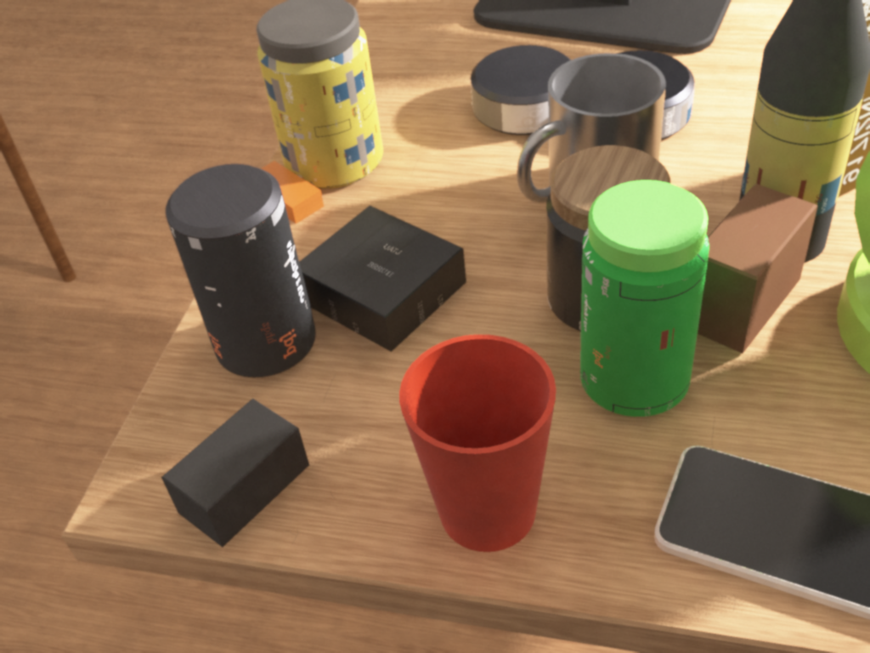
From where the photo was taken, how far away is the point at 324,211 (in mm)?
739

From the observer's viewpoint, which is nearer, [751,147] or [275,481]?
[275,481]

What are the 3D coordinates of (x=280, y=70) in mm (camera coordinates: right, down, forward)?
(-106, -176, 685)

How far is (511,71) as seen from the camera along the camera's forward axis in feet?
2.578

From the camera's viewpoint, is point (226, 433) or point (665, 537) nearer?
point (665, 537)

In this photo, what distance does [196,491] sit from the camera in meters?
0.523

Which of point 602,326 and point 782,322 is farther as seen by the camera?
point 782,322

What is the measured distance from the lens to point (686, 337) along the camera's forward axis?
53.4 centimetres

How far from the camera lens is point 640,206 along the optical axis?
510mm

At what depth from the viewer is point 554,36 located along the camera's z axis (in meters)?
0.884

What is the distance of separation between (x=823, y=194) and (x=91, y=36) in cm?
262.4

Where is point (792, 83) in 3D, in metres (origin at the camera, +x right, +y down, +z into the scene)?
(0.203, -0.138, 0.565)

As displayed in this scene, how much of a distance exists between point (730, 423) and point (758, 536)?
81 millimetres

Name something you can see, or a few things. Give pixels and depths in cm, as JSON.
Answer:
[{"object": "block", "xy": [754, 264], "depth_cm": 56.6}, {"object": "can", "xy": [514, 88], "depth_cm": 76.9}]

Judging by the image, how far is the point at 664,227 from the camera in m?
0.496

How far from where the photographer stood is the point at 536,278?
26.27 inches

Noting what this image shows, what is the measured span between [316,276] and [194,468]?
0.526ft

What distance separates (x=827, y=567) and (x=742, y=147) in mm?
363
